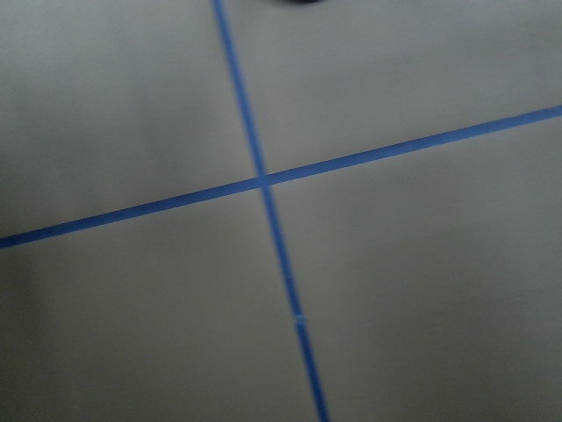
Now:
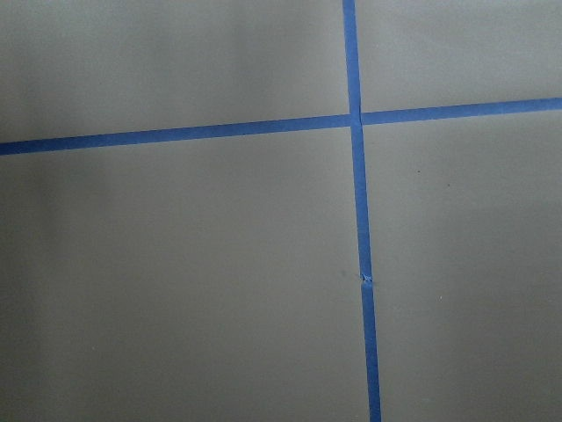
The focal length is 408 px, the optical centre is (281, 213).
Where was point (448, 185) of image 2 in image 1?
[355, 225]
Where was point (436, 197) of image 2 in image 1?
[347, 237]
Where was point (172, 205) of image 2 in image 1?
[119, 279]
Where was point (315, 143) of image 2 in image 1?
[232, 207]
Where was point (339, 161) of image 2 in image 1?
[255, 219]
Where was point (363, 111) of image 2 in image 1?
[269, 172]
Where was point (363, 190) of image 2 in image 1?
[281, 241]
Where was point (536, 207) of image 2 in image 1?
[439, 231]
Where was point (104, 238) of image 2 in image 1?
[66, 316]
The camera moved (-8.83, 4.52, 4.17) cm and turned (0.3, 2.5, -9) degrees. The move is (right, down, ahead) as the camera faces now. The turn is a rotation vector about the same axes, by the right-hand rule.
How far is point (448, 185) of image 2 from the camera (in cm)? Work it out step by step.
Same point in image 1: (355, 225)
Lens distortion: small
Corrected for the turn = (355, 225) rotated by (-0.3, -2.5, 9) degrees = (334, 237)
Disparity in x = 334 − 448 = -114 px
Pixels from centre = 334 − 281 = 53 px
Depth = (focal length × move right − pixels from centre × move ahead) / disparity = (408 × (-8.83) − 53 × 4.17) / (-114) = (-3602.64 − 221.01) / (-114) = -3823.65 / (-114) = 33.5 cm
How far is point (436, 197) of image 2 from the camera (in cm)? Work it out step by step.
Same point in image 1: (347, 237)
Lens distortion: small
Corrected for the turn = (347, 237) rotated by (-0.3, -2.5, 9) degrees = (324, 248)
Disparity in x = 324 − 436 = -112 px
Pixels from centre = 324 − 281 = 43 px
Depth = (focal length × move right − pixels from centre × move ahead) / disparity = (408 × (-8.83) − 43 × 4.17) / (-112) = (-3602.64 − 179.31) / (-112) = -3781.95 / (-112) = 33.8 cm
